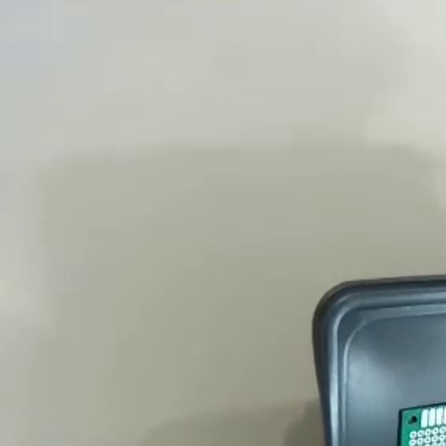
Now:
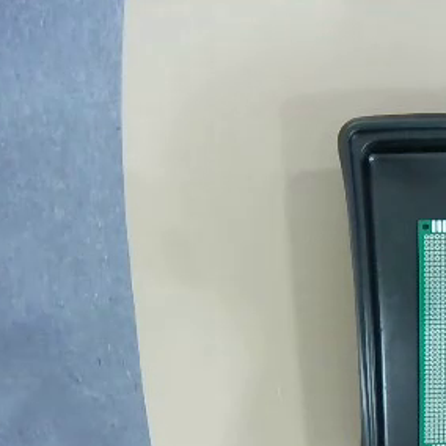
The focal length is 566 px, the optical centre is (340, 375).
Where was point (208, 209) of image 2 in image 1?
out of view
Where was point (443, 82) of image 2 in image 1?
[205, 221]
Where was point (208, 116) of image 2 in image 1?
out of view
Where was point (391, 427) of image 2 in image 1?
out of view
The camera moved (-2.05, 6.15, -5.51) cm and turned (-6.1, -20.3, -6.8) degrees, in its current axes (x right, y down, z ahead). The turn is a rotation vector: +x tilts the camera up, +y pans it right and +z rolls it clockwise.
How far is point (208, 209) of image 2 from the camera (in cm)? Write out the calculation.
Same point in image 1: out of view, so can't triangulate
Estimated depth ≈ 24.9 cm
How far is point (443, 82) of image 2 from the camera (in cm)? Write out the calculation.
Same point in image 1: (205, 221)
Lens distortion: too large to triangulate
Estimated depth ≈ 22.9 cm
